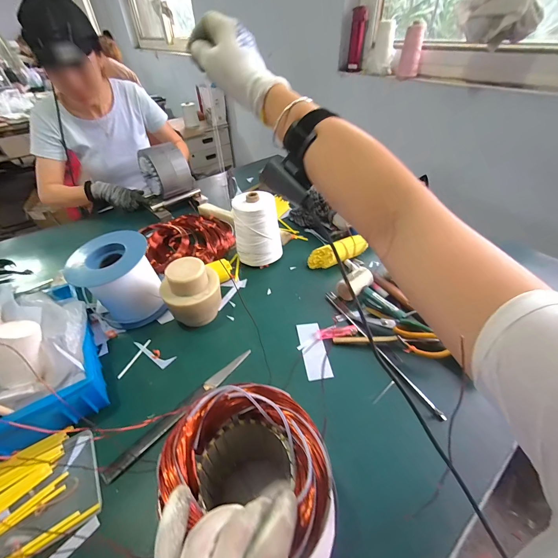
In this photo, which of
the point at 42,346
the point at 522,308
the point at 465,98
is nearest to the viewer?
the point at 522,308

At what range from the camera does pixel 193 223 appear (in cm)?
79.1

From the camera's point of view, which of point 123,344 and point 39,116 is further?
point 39,116

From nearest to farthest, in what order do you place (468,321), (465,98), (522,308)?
(522,308), (468,321), (465,98)

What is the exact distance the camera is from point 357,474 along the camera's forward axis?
41.1cm

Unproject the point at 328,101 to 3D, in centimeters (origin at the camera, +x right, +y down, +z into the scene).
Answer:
(28.4, -102.3, 162.3)

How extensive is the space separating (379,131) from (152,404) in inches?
66.29

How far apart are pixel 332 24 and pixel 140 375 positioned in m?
1.742

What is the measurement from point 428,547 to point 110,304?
0.648 meters

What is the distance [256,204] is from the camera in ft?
2.083

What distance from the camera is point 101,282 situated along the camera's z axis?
1.770ft

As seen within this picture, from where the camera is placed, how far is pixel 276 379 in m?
0.495

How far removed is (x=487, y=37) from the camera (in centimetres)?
85.6

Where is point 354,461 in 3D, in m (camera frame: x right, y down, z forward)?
(0.112, 0.270, 0.419)

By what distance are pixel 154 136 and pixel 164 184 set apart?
0.434 meters

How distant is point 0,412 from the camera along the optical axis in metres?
0.371

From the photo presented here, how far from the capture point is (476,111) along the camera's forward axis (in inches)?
44.84

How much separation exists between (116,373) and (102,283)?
0.172 metres

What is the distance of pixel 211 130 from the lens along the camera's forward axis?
8.136ft

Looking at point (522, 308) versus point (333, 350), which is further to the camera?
point (333, 350)

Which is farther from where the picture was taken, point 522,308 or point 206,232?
point 206,232

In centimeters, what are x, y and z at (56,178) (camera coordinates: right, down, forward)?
(-78.3, -35.3, 99.2)

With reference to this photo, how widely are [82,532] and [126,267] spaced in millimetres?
399
